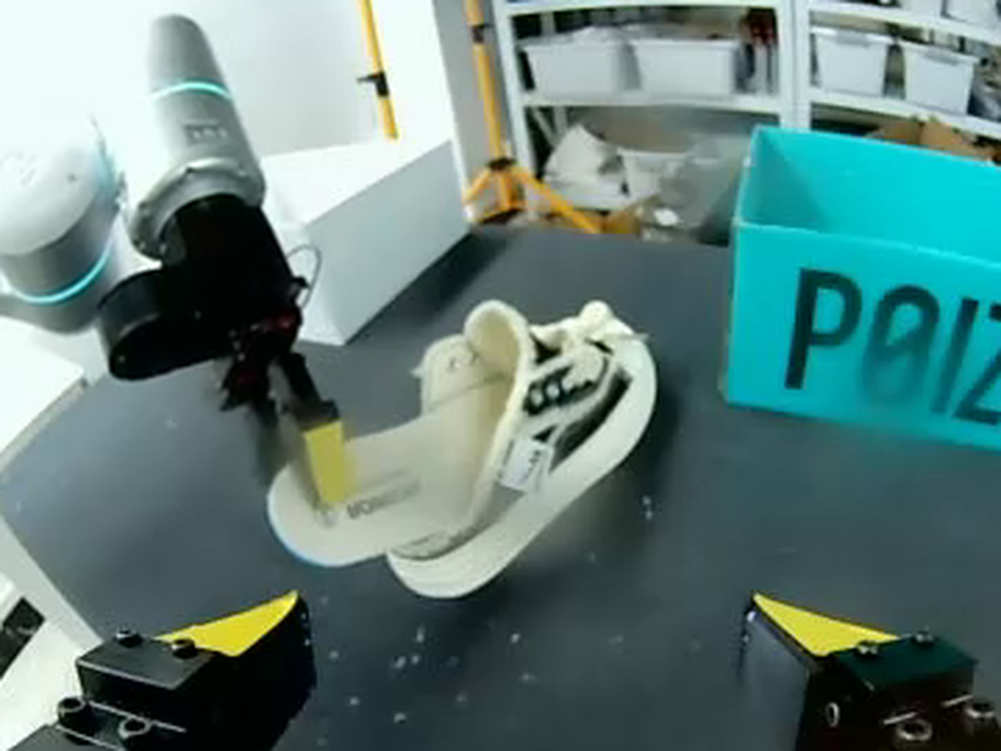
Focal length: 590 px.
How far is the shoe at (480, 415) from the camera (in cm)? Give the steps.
True span ≈ 13.6 cm
Opposite edges: (425, 355), (564, 507)
Apparent span = sqrt((564 - 425)^2 + (507 - 355)^2) = 206 px
Depth = focal length * true span / apparent span = 590 * 13.6 / 206 = 39.0 cm
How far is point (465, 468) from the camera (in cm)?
35.4
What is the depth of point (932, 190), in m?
0.49
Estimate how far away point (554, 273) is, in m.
0.66
